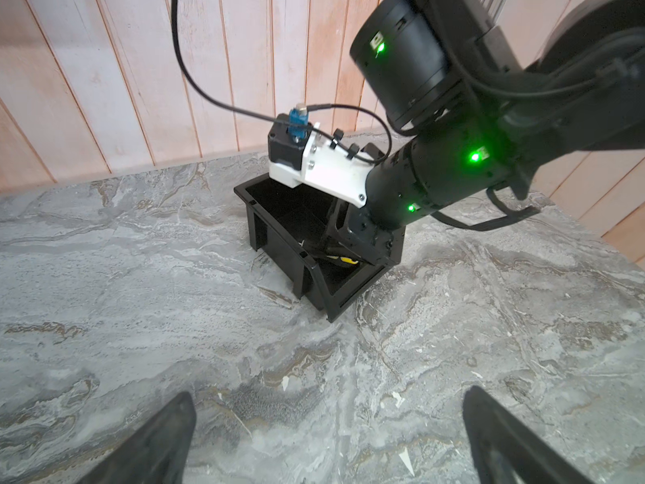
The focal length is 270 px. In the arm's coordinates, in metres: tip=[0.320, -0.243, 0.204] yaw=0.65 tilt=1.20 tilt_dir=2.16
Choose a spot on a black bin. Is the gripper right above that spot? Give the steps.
Black bin: pixel (319, 276)
Spot straight below the gripper: (300, 463)
Error right in the image ~ 0.004 m
Error up in the image ~ 0.131 m
Image right, in the arm's axes = (cos(yaw), sin(yaw)) = (cos(0.65), sin(0.65)) = (0.796, 0.605)
Image up, in the arm's axes = (-sin(yaw), cos(yaw)) = (-0.605, 0.796)
Move = error right * image right + error up * image up = 0.004 * (0.796, 0.605) + 0.131 * (-0.605, 0.796) = (-0.076, 0.107) m
Goal = tip + move = (0.320, -0.243) + (-0.076, 0.107) = (0.244, -0.136) m
Distance to move = sqrt((-0.076)**2 + 0.107**2) = 0.131 m
Lined up (within 0.02 m)? 0.131 >= 0.02, so no
